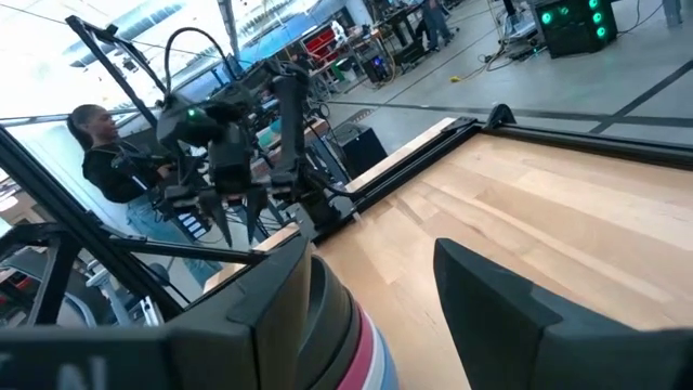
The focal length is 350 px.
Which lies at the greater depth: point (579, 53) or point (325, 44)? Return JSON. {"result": "point (325, 44)"}
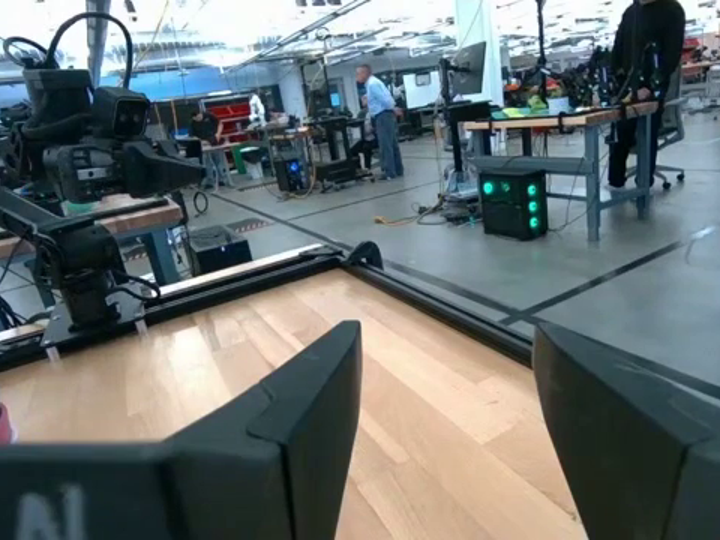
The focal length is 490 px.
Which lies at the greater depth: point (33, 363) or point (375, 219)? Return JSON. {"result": "point (375, 219)"}
